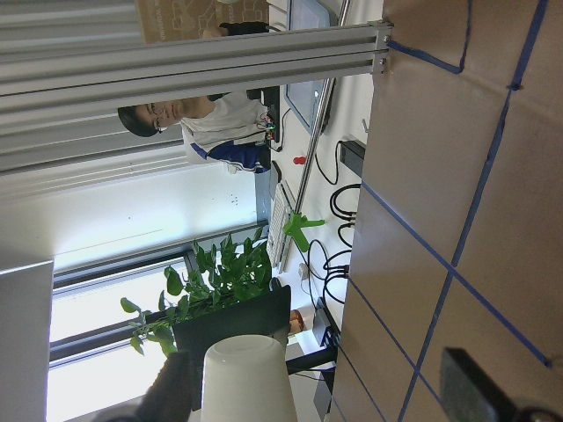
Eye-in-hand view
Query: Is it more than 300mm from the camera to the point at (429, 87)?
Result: Yes.
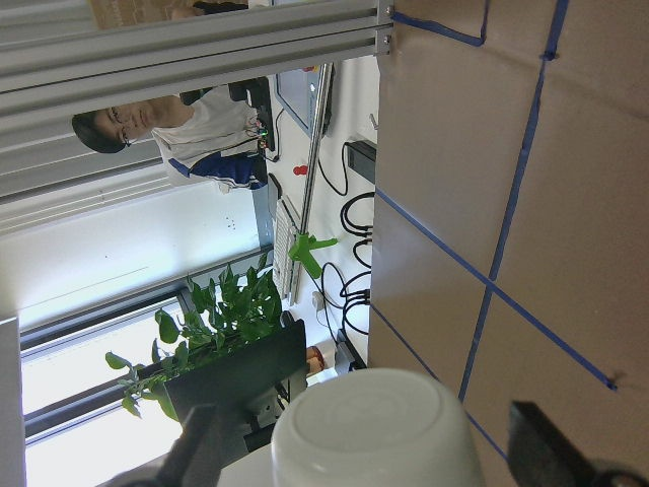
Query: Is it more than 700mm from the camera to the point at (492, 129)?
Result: No.
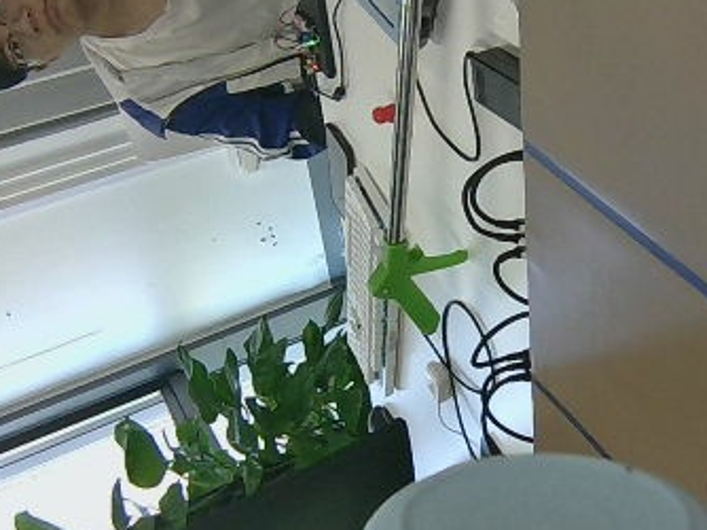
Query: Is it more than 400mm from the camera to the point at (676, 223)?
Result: Yes.
